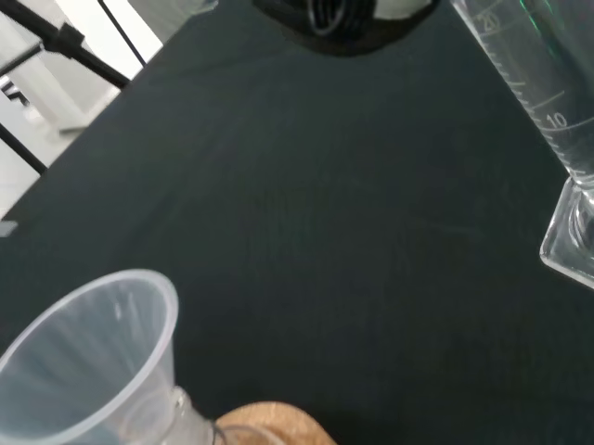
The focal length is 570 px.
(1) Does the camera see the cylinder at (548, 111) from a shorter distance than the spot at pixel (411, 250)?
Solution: yes
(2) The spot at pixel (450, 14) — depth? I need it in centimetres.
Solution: about 48.3 centimetres
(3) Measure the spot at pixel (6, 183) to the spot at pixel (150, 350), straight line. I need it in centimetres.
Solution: about 241.8 centimetres
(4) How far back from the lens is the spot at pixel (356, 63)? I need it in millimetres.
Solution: about 494 millimetres
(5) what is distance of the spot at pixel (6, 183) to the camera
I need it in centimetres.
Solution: about 231.3 centimetres
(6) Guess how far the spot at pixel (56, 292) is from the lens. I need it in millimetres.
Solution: about 441 millimetres
